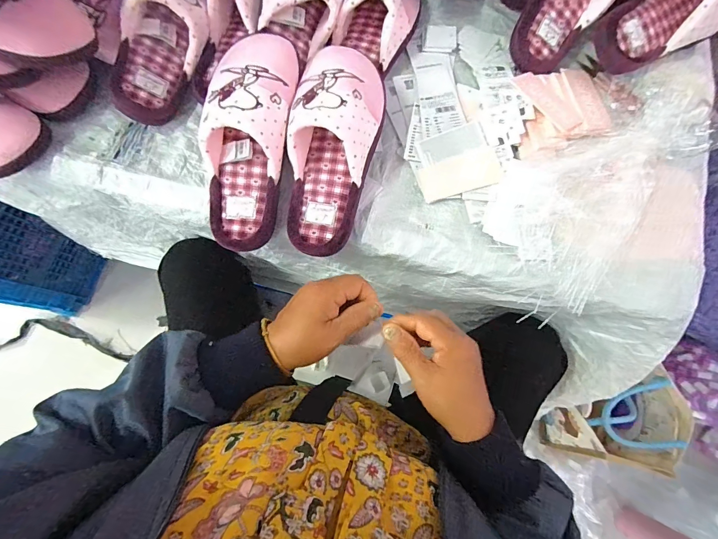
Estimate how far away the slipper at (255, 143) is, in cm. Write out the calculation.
Edge pixels: (262, 32), (226, 248)
Real size across the line of sight ≈ 24.1 cm
Apparent size = sqrt((262 - 226)^2 + (248 - 32)^2) = 219 px
Focal length ≈ 350 px
Distance = focal length * real size / apparent size = 350 * 24.1 / 219 = 38.5 cm
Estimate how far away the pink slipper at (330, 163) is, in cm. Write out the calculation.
Edge pixels: (354, 49), (302, 253)
Real size across the line of sight ≈ 23.0 cm
Apparent size = sqrt((354 - 302)^2 + (253 - 49)^2) = 211 px
Distance = focal length * real size / apparent size = 350 * 23.0 / 211 = 38.2 cm
